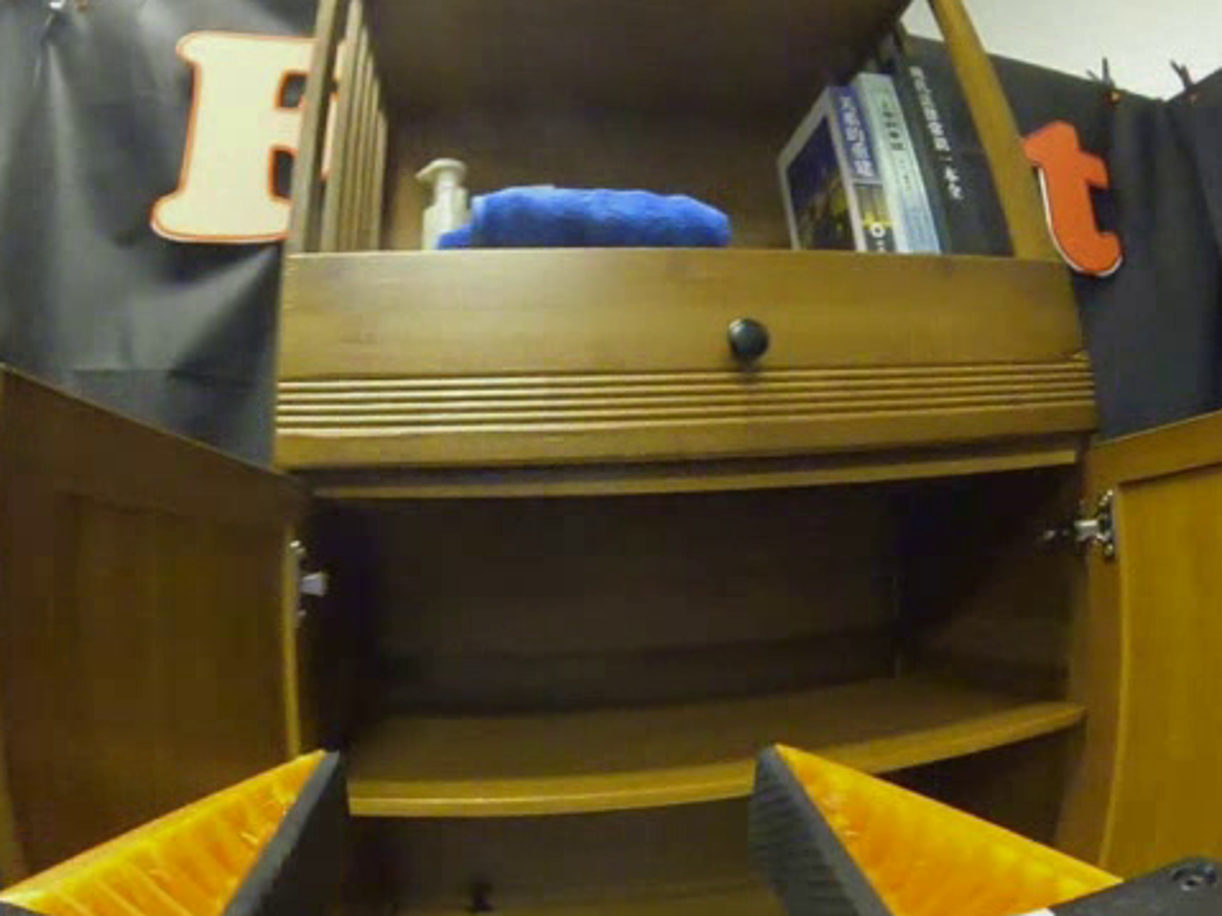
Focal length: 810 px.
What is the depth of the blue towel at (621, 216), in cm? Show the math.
True size ≈ 16.4 cm
Endpoints: (470, 216), (723, 216)
Size in the image = 723 - 470 = 253 px
Depth = focal length * true size / size in the image = 810 * 16.4 / 253 = 52.5 cm
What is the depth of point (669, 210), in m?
0.512
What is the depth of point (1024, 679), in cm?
50.8
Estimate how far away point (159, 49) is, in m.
0.838
